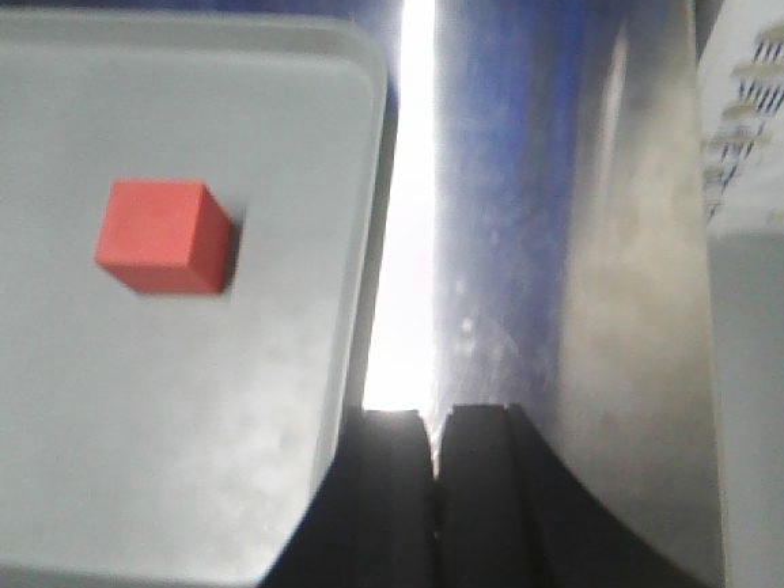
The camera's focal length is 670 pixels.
Input: Which way should the red block @ (165, 235) be pushed to move it toward the nearest side edge of the photo, right or left?
Output: Left.
Input: For the slowest grab of the red block @ (165, 235), should the gripper parked at the left or right edge of the picture be used?
Output: Right.
